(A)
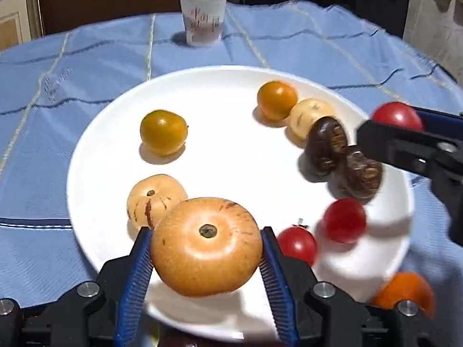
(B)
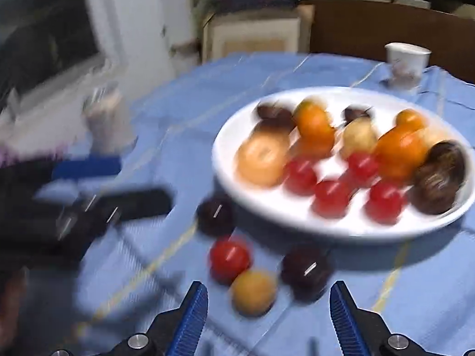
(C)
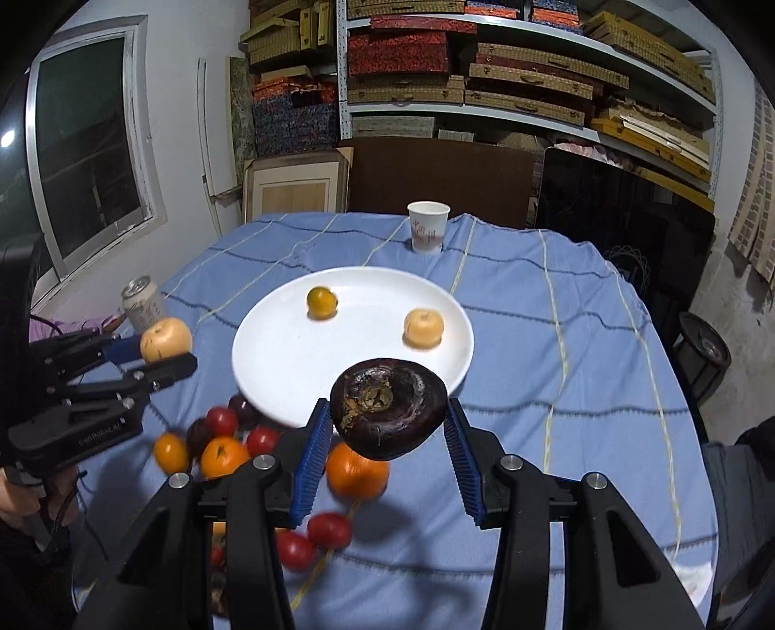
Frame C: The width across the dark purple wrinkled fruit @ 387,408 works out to 46 millimetres.
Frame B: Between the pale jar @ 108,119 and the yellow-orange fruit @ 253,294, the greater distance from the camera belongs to the pale jar.
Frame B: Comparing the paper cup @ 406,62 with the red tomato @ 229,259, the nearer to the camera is the red tomato.
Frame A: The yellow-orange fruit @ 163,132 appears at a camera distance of 220 millimetres.
